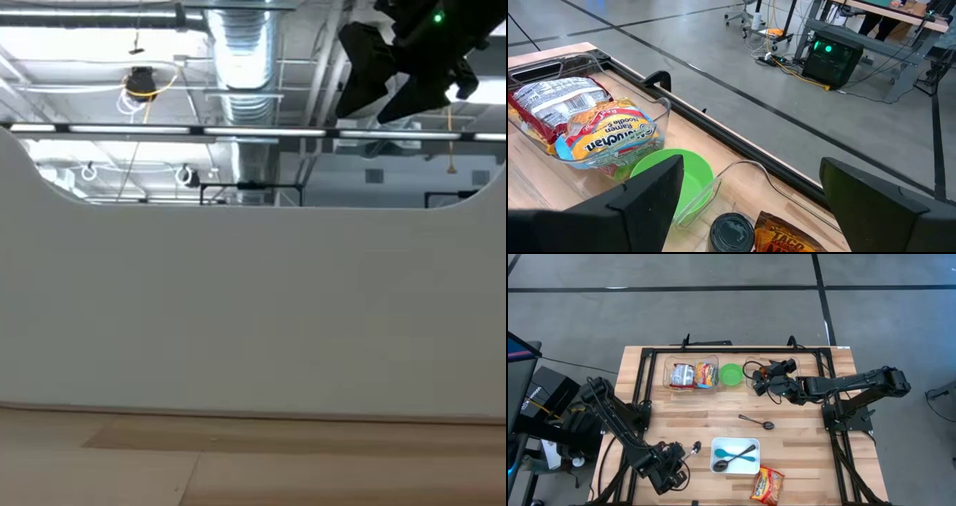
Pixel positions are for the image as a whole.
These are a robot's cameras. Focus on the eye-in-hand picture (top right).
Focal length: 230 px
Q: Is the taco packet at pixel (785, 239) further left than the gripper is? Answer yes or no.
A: no
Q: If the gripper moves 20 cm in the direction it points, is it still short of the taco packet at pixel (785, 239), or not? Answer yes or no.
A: no
